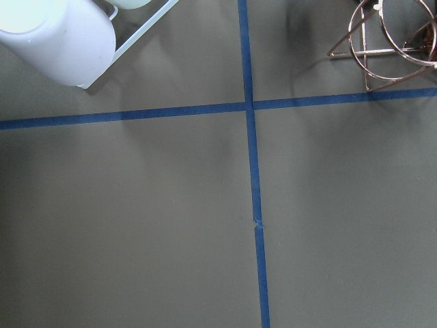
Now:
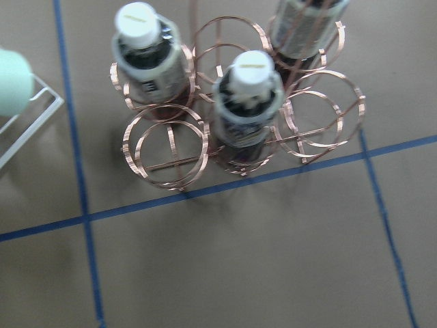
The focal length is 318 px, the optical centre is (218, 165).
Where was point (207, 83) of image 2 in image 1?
out of view
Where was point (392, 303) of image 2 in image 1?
out of view
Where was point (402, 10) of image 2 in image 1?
out of view
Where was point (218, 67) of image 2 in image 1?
out of view
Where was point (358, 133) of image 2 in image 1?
out of view
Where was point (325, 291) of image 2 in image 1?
out of view
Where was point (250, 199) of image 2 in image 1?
out of view
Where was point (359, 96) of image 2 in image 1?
out of view
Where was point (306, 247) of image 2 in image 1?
out of view
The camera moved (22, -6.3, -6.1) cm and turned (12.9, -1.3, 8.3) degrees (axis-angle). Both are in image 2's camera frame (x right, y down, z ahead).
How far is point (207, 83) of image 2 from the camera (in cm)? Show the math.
Same point in image 1: out of view, so can't triangulate
Depth by eye ≈ 47.4 cm
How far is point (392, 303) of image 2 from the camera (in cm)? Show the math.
Same point in image 1: out of view, so can't triangulate
Depth by eye ≈ 41.3 cm
